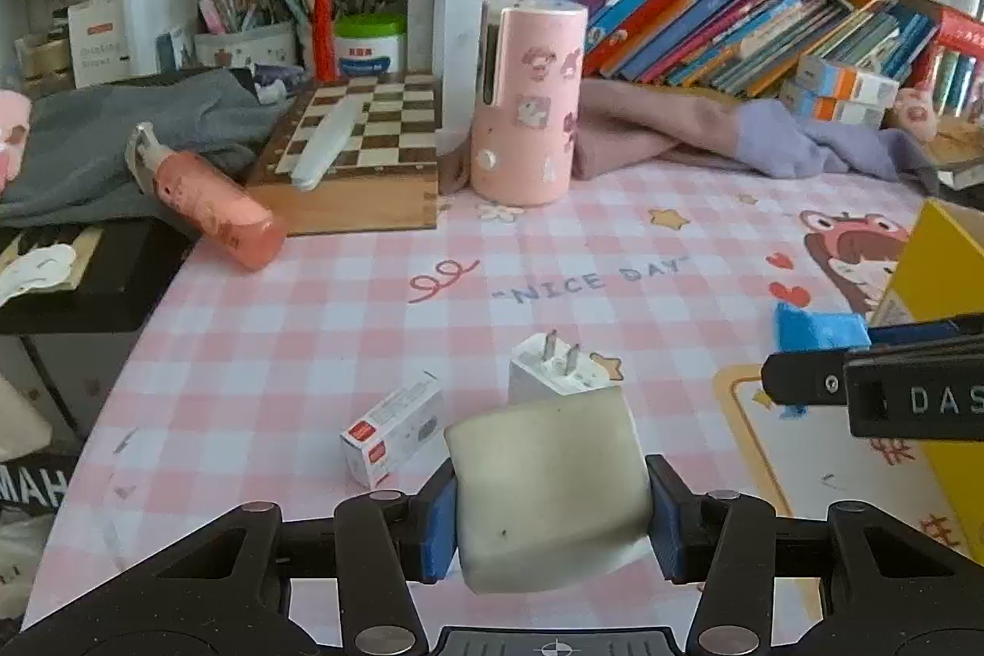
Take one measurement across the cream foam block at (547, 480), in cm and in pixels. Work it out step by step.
Real size ~ 4.5 cm
Edge pixels: (534, 401), (565, 586)
Apparent size = sqrt((565 - 534)**2 + (586 - 401)**2) = 188 px
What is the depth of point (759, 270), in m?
0.437
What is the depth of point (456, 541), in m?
0.121
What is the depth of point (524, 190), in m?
0.461
